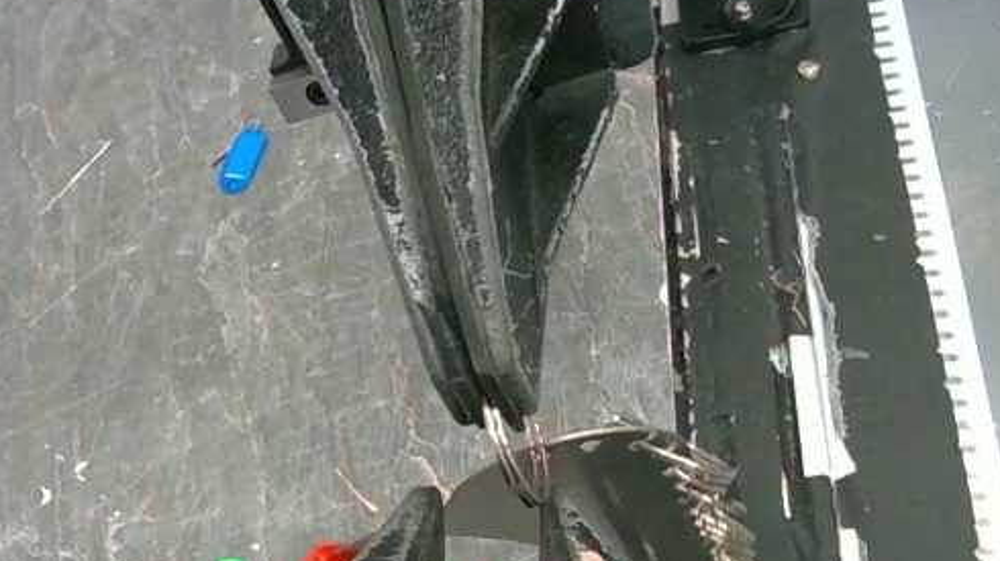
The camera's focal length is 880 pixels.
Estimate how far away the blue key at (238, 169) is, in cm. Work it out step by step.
True size ≈ 4.8 cm
Edges: (228, 195), (255, 128)
Apparent size = √((255 − 228)² + (195 − 128)²) = 72 px
Depth = focal length × true size ÷ apparent size = 880 × 4.8 ÷ 72 = 58.7 cm
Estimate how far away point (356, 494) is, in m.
0.44
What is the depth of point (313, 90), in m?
0.18
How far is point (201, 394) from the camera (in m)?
0.49
